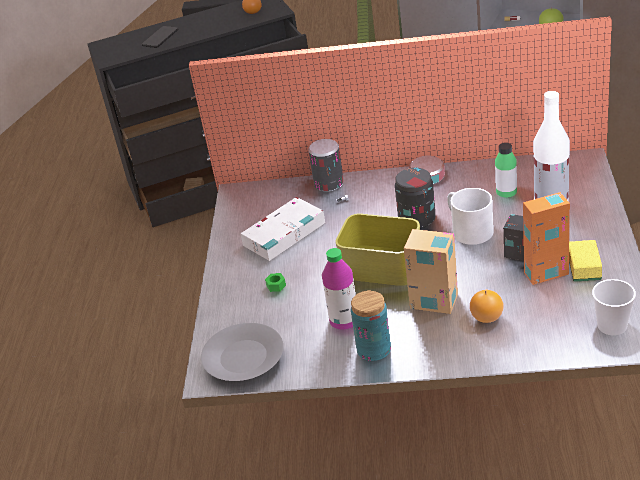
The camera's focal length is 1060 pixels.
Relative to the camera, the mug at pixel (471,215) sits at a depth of 230 cm.
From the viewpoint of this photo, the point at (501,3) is 353 cm away.
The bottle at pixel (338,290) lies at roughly 212 cm from the camera.
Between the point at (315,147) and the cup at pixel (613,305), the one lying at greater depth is the point at (315,147).
